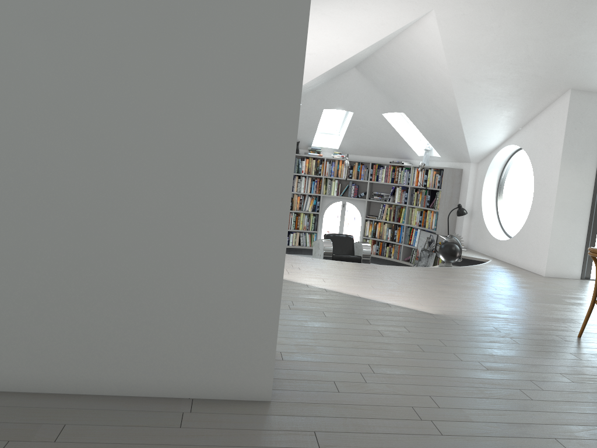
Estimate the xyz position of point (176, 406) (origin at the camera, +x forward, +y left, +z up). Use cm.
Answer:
(230, 54, -88)

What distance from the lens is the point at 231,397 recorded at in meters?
2.42

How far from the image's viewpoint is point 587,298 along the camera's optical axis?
566cm

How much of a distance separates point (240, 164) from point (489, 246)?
6.88 m

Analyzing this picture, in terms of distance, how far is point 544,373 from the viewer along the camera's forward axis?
320 cm

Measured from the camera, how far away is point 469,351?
3.46 metres

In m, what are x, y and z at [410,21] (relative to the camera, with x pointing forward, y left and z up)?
(5.53, -1.19, 2.00)

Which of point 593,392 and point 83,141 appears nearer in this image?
point 83,141

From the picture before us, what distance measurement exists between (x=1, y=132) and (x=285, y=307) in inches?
98.1

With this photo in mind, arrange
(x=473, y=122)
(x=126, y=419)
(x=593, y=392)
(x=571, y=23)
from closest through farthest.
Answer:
(x=126, y=419) < (x=593, y=392) < (x=571, y=23) < (x=473, y=122)

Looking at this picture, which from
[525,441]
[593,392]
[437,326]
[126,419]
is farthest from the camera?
[437,326]

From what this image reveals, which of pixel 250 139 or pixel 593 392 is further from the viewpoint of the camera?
pixel 593 392

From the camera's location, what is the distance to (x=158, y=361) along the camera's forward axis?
2.36 meters

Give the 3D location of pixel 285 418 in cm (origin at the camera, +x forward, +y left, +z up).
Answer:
(229, 6, -93)

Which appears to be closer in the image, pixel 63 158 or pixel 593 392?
pixel 63 158

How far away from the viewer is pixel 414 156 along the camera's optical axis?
33.5ft

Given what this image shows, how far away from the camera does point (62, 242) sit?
2.25 meters

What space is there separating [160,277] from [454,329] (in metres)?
2.50

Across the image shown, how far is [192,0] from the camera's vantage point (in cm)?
223

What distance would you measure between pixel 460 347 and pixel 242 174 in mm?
2120

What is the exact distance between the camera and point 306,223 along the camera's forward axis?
10.7 m

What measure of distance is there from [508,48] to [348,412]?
4.95 metres

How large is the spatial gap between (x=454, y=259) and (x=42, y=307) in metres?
6.24
